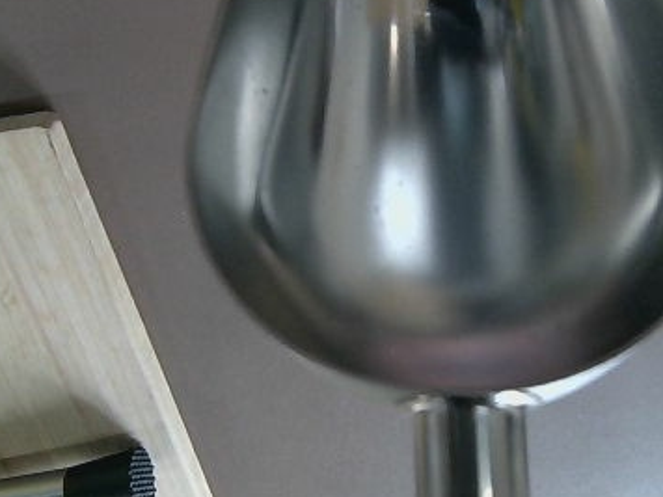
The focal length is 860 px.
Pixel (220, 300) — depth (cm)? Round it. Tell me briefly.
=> 41 centimetres from the camera.
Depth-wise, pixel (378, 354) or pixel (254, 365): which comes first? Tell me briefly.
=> Pixel (378, 354) is in front.
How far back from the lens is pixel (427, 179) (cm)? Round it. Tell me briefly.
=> Approximately 12 centimetres.
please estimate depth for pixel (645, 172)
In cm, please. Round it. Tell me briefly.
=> About 12 centimetres from the camera.
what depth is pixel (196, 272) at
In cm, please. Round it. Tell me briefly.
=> Depth: 40 centimetres.
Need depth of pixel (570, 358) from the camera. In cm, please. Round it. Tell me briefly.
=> That's 12 centimetres.
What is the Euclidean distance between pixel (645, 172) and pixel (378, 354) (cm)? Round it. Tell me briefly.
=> 5 centimetres or so.
